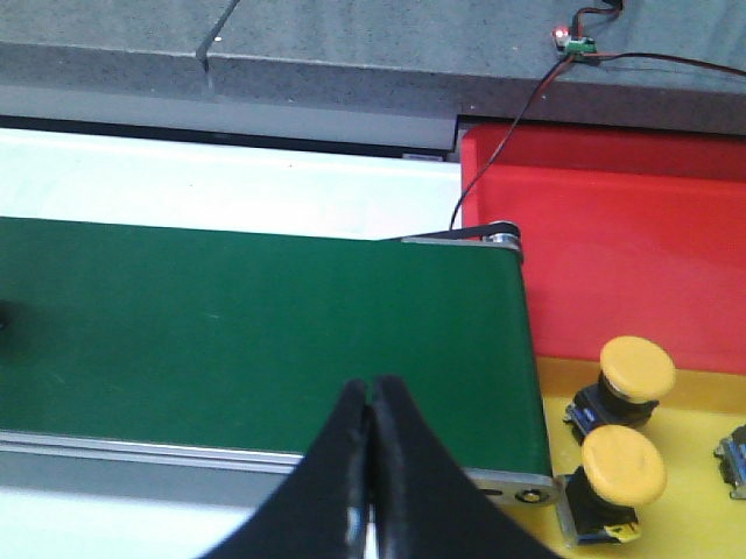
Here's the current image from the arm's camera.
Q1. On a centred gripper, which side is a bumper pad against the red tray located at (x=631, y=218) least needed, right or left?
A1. left

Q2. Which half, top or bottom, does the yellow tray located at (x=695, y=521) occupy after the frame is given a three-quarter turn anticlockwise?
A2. bottom

